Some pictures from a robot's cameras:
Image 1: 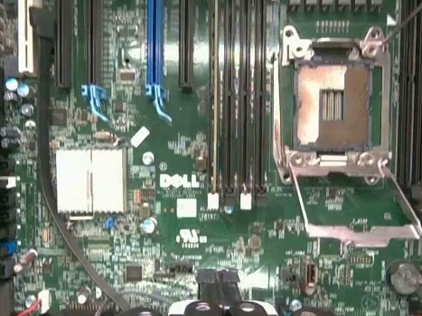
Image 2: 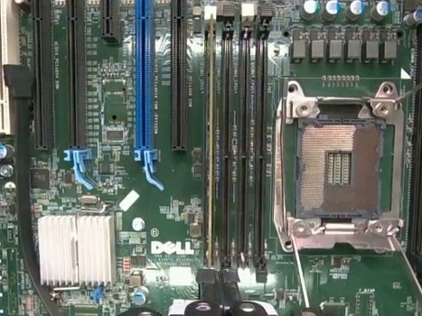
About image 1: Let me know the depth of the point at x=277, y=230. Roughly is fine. About 24 cm
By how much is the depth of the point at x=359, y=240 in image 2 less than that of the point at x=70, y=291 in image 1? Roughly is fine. 3 cm
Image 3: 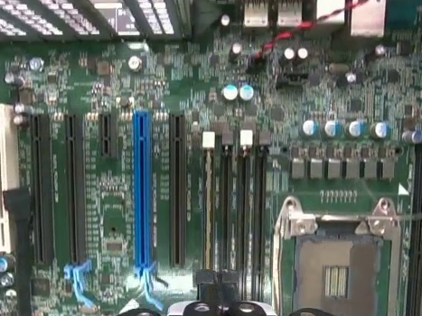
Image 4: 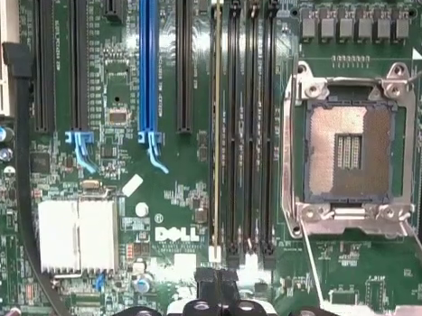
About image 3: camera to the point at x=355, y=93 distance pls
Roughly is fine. About 21 cm
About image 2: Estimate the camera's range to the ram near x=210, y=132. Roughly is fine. About 21 cm
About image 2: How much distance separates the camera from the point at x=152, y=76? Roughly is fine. About 21 cm
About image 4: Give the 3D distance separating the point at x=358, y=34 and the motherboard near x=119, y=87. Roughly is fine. About 14 cm
